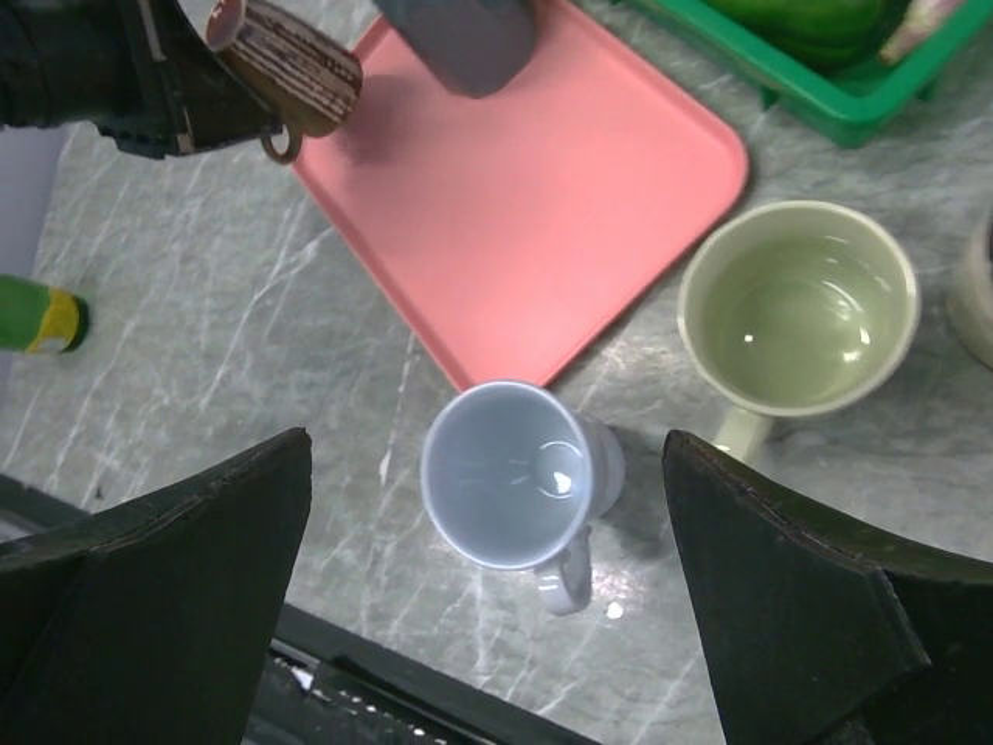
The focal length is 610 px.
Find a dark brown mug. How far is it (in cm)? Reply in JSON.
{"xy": [298, 69], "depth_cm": 39.2}
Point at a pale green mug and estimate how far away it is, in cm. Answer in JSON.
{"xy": [798, 295], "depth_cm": 31.6}
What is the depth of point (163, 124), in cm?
32.5
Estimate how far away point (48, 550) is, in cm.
7.6
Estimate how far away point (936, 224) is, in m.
0.30
